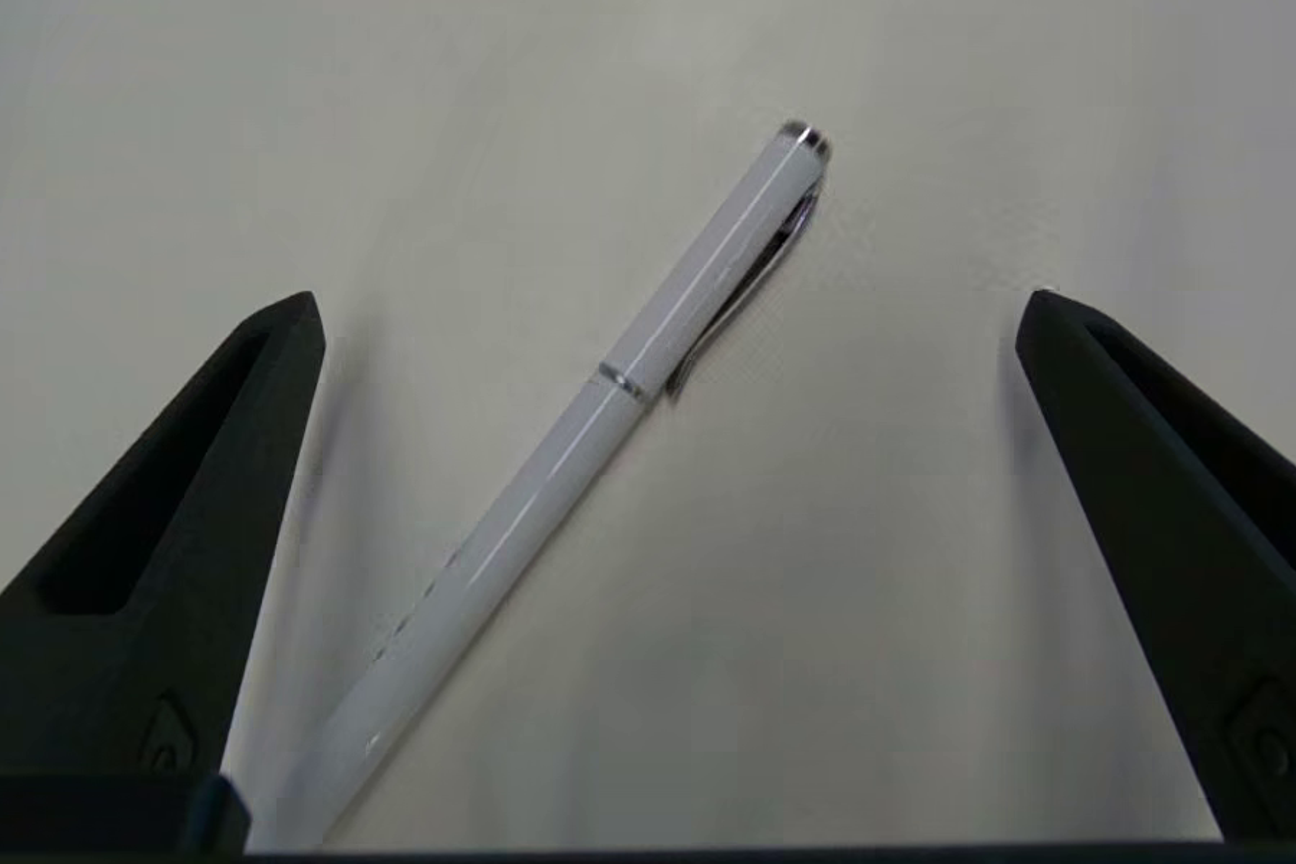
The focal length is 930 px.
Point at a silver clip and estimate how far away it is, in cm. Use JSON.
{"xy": [794, 223], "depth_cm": 14.4}
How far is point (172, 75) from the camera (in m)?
0.158
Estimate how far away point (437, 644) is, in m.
0.135
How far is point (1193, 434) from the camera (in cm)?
9.5
